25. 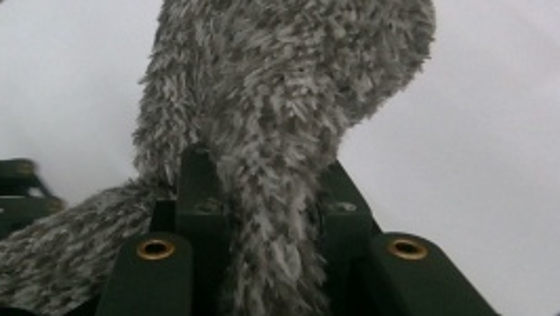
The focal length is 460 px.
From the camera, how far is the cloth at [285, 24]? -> It's about 3.8 in away.
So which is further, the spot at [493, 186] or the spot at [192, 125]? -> The spot at [493, 186], it's more distant.
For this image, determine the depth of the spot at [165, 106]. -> I'd say 4.3 in.
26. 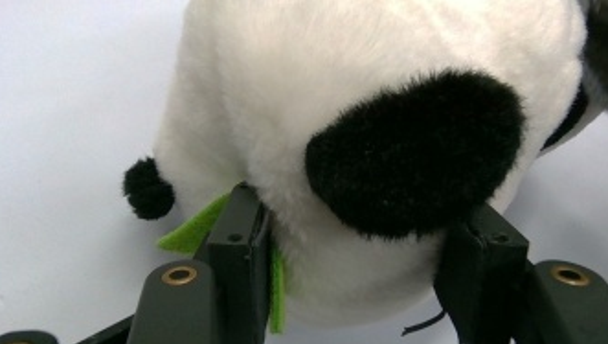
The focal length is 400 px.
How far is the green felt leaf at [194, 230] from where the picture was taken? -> The depth is 4.7 in.
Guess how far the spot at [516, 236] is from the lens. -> The spot at [516, 236] sits about 2.9 in away.
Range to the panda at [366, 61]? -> Roughly 3.5 in.
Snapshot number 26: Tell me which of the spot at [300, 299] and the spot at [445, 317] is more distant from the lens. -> That would be the spot at [445, 317].
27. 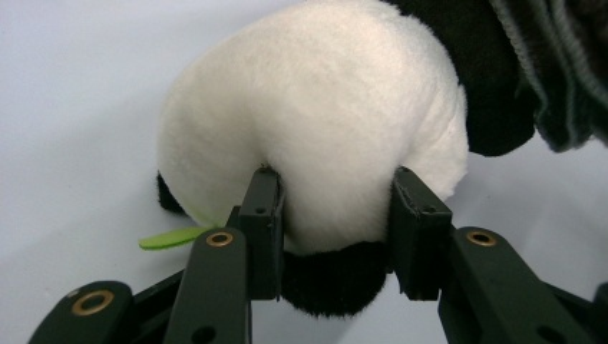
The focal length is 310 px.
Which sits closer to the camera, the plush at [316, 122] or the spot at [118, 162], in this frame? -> Should be the plush at [316, 122].
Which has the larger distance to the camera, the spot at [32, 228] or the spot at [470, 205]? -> The more distant is the spot at [470, 205].
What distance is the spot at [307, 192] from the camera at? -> Its depth is about 3.5 in.
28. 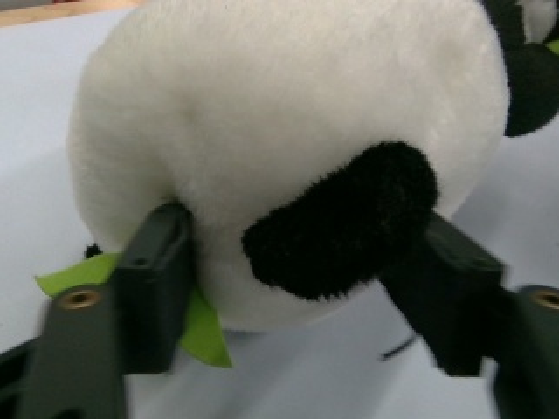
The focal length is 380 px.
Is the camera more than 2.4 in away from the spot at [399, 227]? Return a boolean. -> true
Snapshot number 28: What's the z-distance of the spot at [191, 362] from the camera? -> Its depth is about 5.5 in.
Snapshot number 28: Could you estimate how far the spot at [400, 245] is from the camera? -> 3.0 in.
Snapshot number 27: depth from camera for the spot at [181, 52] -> About 8.7 in from the camera.
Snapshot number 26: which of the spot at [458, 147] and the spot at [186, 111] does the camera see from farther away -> It's the spot at [186, 111].
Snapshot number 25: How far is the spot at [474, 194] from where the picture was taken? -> Depth: 10.8 in.
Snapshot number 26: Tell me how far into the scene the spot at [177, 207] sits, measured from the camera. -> I'd say 6.9 in.
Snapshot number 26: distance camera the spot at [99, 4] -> Estimated at 9.8 in.
